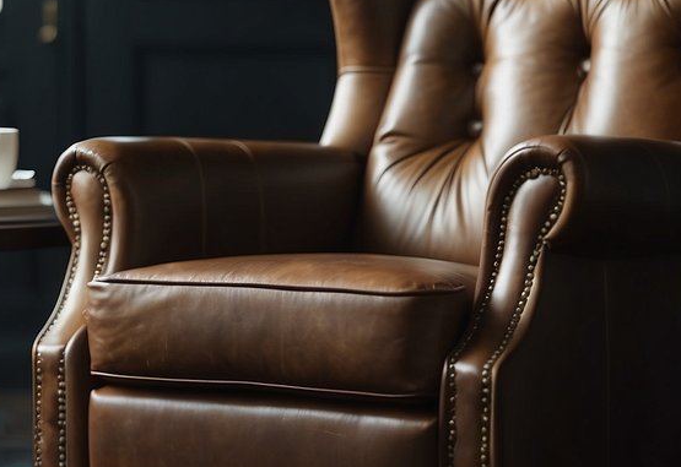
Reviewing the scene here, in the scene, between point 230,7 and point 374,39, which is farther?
point 230,7

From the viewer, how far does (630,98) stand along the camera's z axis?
229 cm

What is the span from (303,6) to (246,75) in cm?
25

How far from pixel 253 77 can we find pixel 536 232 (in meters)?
2.68

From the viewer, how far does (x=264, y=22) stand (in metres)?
4.44

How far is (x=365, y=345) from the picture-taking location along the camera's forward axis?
184 centimetres

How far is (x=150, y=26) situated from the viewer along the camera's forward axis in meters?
4.40

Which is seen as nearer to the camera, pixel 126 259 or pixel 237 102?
pixel 126 259

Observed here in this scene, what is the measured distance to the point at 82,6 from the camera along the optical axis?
438cm

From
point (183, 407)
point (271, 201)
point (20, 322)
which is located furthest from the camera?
point (20, 322)

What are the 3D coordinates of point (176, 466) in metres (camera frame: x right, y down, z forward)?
(-0.20, 0.29, 1.97)

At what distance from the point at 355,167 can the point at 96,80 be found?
2.04 metres

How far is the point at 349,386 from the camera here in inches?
73.2

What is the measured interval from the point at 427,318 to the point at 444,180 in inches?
24.8

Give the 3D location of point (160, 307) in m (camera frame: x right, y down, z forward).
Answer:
(-0.22, 0.09, 1.96)

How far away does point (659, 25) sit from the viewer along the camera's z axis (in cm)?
230

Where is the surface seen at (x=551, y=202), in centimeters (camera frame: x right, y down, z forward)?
(23, -3, 184)

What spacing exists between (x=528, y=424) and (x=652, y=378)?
0.26m

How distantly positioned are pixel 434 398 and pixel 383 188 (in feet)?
2.23

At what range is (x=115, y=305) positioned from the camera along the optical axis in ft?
6.51

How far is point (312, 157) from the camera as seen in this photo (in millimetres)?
2420

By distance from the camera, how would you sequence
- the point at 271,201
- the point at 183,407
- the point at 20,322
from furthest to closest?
the point at 20,322 → the point at 271,201 → the point at 183,407
